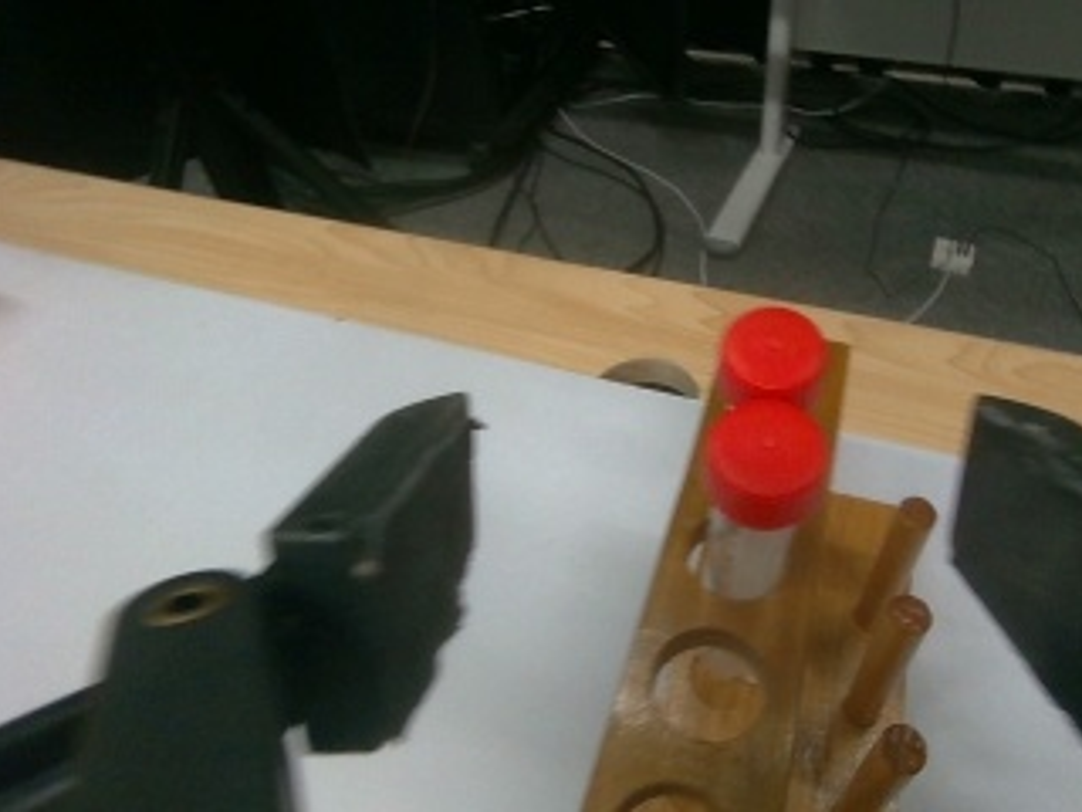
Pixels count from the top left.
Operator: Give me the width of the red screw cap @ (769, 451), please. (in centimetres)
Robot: I'd put it at 2.0 centimetres.
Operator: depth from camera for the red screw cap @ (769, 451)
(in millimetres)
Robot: That's 123 millimetres.
